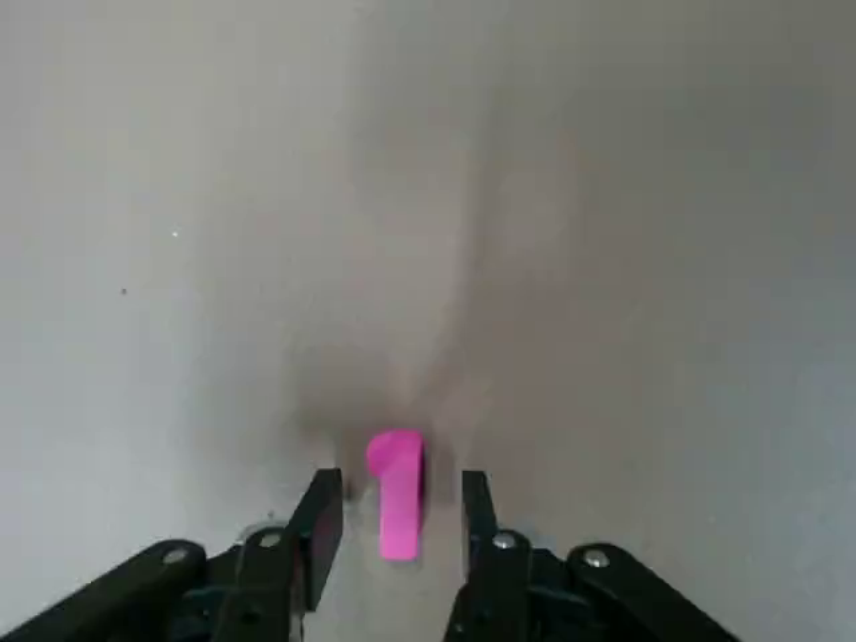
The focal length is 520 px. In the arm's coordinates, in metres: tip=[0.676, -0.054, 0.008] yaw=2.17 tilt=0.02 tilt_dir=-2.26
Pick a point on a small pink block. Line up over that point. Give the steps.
Small pink block: pixel (393, 454)
Spot straight below the gripper: (402, 496)
Offset right in the image ≈ -0.003 m
Offset up in the image ≈ 0.014 m
Image right, in the arm's axes = (cos(yaw), sin(yaw)) = (cos(2.17), sin(2.17)) = (-0.564, 0.826)
Image up, in the arm's axes = (-sin(yaw), cos(yaw)) = (-0.826, -0.564)
Move = offset right × image right + offset up × image up = -0.003 × (-0.564, 0.826) + 0.014 × (-0.826, -0.564) = (-0.010, -0.010) m
Target = tip + move = (0.676, -0.054) + (-0.010, -0.010) = (0.666, -0.064) m
Length of the move = √((-0.010)² + (-0.010)²) = 0.014 m
Already lined up (within 0.02 m)? 0.014 < 0.02, so yes
